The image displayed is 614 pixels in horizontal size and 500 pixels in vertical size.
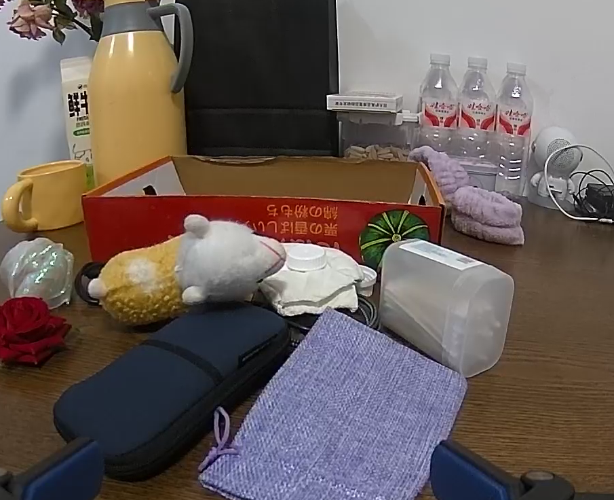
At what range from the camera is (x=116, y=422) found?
0.692ft

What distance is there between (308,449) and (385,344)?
95 mm

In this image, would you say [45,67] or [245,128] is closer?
[245,128]

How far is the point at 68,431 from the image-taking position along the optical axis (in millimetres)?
211

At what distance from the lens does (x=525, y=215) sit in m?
0.691

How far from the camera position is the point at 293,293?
1.086ft

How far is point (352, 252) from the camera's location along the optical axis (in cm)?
43.0

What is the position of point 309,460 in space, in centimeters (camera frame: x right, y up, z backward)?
(0.2, -9.4, -21.5)

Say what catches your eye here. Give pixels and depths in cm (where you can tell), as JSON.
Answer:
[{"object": "red cardboard box", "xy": [261, 228]}, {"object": "navy zip case", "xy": [173, 391], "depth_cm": 23.2}, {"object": "clear plastic container", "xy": [448, 303]}, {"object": "lilac knit pouch", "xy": [336, 432], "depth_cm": 23.3}]

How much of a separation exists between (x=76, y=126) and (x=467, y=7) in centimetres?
66.7

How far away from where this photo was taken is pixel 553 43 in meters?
0.739

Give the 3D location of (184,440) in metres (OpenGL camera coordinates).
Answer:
(-0.057, -0.089, -0.221)

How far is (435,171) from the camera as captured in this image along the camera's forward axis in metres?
0.635

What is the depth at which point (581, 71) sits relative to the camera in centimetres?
74.3

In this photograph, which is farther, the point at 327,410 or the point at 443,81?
the point at 443,81

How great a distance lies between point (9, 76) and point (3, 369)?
899 millimetres

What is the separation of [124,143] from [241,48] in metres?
0.242
